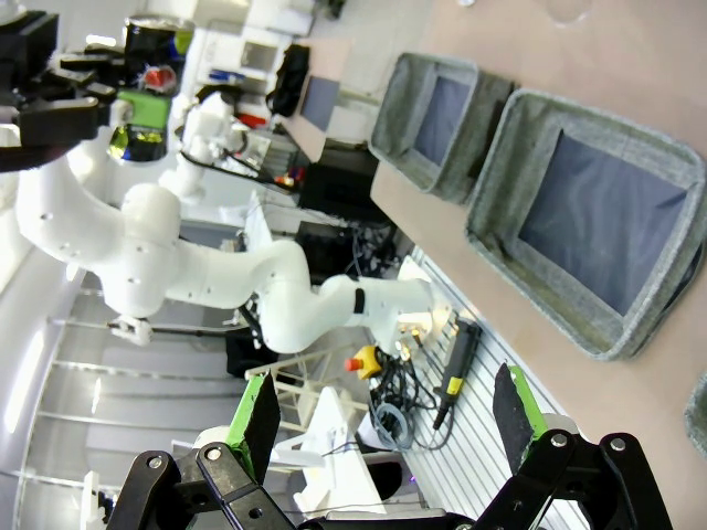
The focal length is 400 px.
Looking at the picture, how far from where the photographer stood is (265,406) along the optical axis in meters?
0.136

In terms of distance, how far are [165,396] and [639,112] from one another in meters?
4.174

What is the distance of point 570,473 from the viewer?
0.083m

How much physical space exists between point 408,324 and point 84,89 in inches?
31.45

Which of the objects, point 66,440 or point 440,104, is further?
point 66,440

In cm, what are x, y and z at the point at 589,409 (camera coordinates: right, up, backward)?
(27.8, -15.4, -39.9)

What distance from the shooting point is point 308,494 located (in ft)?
3.728

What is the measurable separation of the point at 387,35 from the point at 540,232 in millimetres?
3203

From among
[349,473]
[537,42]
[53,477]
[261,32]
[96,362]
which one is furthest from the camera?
[261,32]

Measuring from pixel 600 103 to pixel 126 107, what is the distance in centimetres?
50.7

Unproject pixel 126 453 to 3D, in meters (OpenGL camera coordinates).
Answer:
(-2.003, -1.575, -3.000)

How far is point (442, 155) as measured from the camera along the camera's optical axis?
71.7 cm

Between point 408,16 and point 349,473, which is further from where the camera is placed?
point 408,16

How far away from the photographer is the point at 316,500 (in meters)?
1.093

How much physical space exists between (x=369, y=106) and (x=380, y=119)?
134.3 cm

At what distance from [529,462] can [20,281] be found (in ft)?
11.362

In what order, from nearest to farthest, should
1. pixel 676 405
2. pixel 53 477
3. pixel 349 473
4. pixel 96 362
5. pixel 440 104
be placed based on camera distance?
pixel 676 405 → pixel 440 104 → pixel 349 473 → pixel 53 477 → pixel 96 362

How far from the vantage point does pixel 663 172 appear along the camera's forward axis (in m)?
0.327

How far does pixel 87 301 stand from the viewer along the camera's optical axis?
3956 millimetres

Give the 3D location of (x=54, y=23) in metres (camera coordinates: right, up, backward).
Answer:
(-0.221, 0.189, -0.198)

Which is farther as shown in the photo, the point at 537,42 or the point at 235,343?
the point at 235,343

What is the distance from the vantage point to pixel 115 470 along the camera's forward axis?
2.817 meters

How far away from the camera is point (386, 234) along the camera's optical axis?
263.7cm
